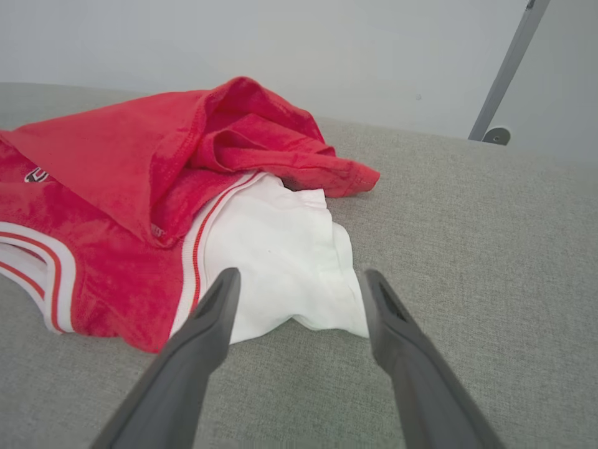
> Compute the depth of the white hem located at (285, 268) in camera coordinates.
18.8 centimeters.
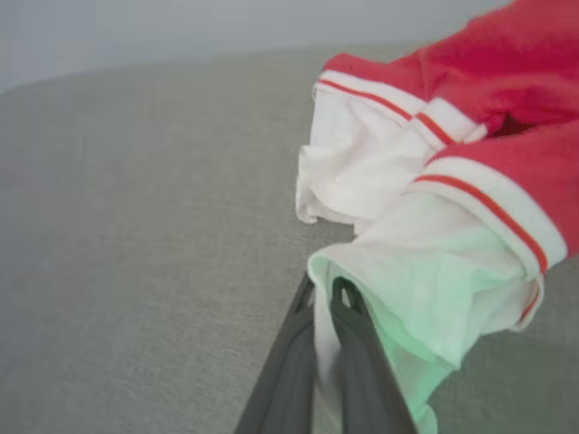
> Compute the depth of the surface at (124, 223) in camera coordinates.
25.2 centimeters.
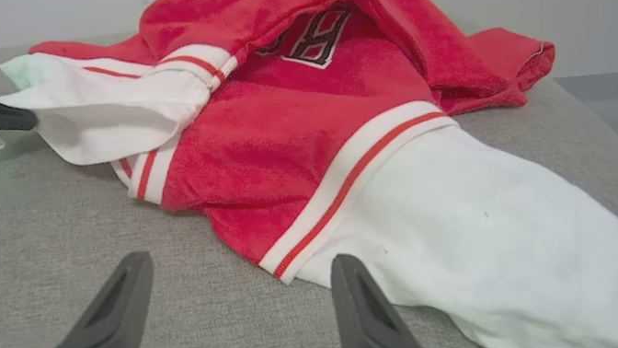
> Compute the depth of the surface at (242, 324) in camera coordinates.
17.5 centimeters.
